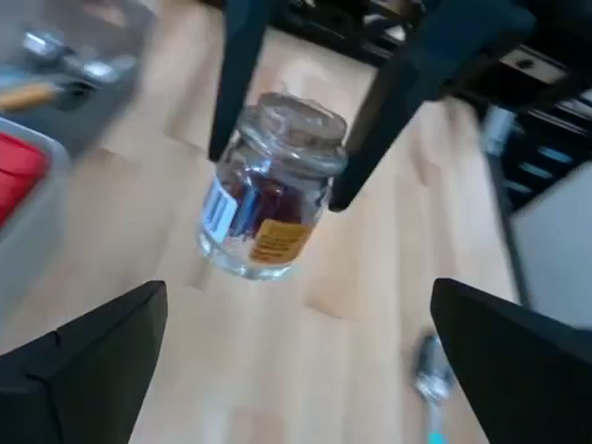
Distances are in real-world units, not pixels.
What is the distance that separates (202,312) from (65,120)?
187mm

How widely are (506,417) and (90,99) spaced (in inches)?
14.10

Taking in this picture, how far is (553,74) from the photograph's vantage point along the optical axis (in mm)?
158

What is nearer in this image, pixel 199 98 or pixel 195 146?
pixel 195 146

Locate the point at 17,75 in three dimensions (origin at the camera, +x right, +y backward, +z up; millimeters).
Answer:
(-270, -365, 142)

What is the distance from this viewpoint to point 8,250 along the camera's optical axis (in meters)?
0.23

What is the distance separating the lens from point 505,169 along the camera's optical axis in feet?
2.41

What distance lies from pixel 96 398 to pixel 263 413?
0.24 metres

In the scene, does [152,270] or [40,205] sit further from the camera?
[152,270]

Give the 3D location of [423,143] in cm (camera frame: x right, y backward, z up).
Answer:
(17.0, -55.1, 10.5)

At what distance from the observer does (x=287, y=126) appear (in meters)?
0.12

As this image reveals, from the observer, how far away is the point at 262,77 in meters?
0.51

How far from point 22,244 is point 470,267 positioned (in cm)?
41.7

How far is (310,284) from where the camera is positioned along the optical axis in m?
0.36

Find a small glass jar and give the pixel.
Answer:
(264, 185)

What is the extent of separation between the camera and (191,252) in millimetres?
338

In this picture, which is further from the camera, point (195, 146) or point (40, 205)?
point (195, 146)

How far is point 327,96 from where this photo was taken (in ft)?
1.76
